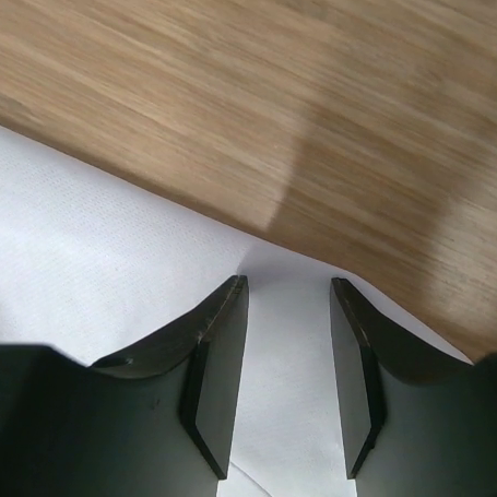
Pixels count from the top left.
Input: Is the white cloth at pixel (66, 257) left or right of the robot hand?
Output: Left
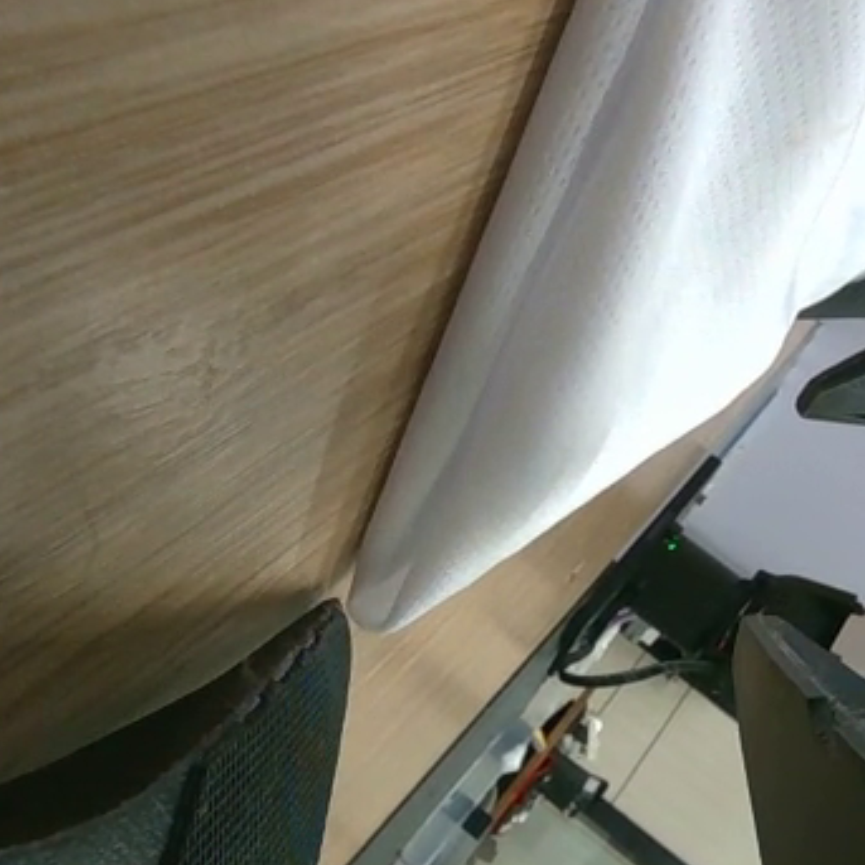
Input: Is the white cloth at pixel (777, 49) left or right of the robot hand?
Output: Right
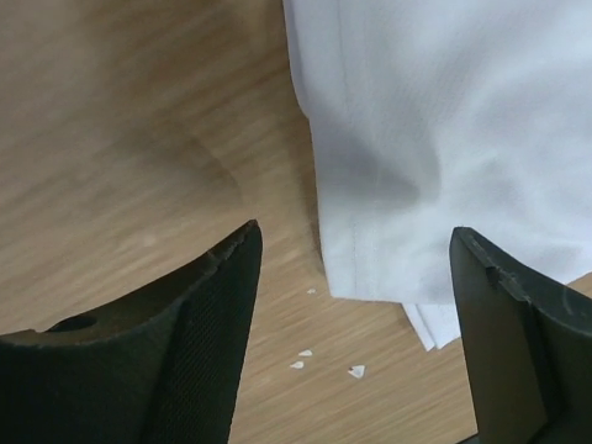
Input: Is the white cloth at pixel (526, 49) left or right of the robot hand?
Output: Right
